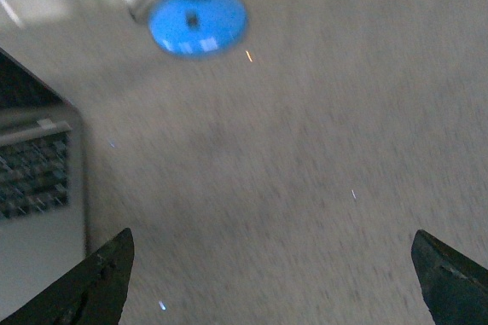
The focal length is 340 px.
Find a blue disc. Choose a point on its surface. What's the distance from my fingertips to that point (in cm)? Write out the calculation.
Where the fingertips would meet: at (264, 238), depth ≈ 10.0 cm
Blue disc: at (192, 25), depth ≈ 44.1 cm
Forward = object depth - fingertip depth = 44.1 - 10.0 = 34.1 cm
Right of the fingertips ≈ -6.7 cm
Down from the fingertips ≈ -20.1 cm
Straight-line distance = sqrt(forward^2 + right^2 + down^2) = sqrt(34.1^2 + (-6.7)^2 + (-20.1)^2) = 40.1 cm
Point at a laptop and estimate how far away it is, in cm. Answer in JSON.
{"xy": [24, 155], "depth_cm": 36.9}
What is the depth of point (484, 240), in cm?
30.6
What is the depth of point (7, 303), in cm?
29.1
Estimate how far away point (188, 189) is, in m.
0.35
